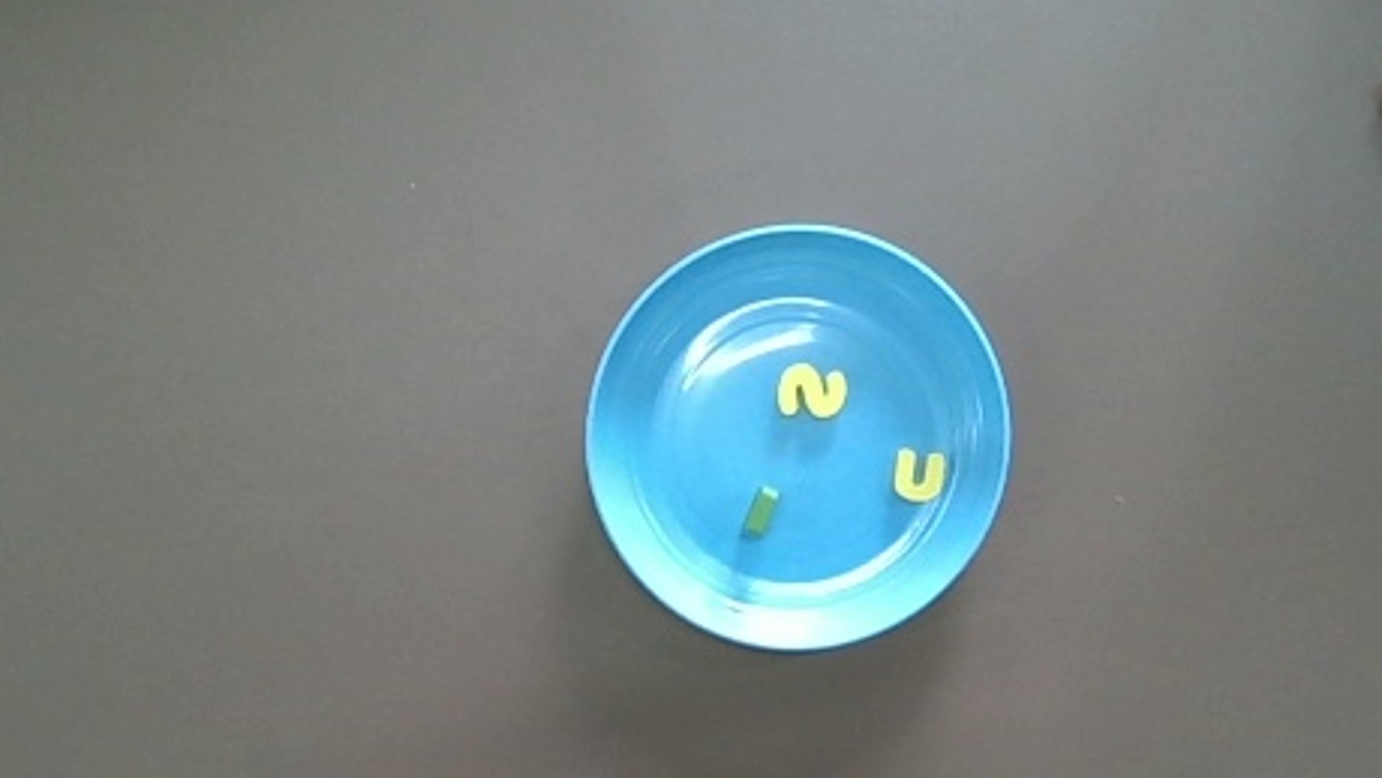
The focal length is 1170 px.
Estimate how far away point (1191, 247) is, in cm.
55.7
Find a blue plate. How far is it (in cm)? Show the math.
Position in the image: (656, 358)
Endpoints: (799, 226), (799, 650)
Size in pixels = 650 - 226 = 424 px
Physical size ~ 19.6 cm
Distance = focal length * physical size / size in pixels = 1170 * 19.6 / 424 = 54.1 cm
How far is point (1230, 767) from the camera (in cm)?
58.4
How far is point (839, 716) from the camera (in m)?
0.580
